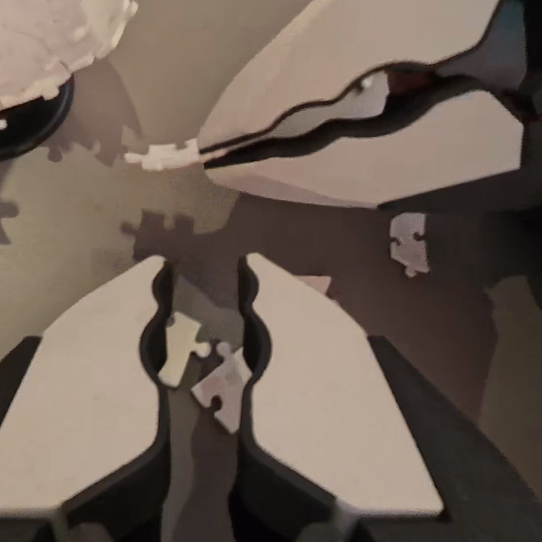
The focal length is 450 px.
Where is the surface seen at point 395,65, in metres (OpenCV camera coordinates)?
(0.032, -0.055, 0.130)

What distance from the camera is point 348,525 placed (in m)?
0.062

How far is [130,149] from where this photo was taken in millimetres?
187

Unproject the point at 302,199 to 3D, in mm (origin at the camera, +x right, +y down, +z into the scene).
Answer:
(9, -22, 148)

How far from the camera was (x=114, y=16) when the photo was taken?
0.502ft

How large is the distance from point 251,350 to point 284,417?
0.029 metres

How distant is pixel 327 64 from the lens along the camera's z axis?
5.07 inches

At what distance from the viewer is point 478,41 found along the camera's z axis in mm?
130

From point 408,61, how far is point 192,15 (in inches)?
5.75

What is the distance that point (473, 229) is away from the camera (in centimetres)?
28.0

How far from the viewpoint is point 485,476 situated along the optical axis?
70mm

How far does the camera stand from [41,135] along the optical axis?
166mm

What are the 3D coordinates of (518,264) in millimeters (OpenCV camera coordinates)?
(143, -2, 289)

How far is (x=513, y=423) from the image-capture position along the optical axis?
0.793 ft
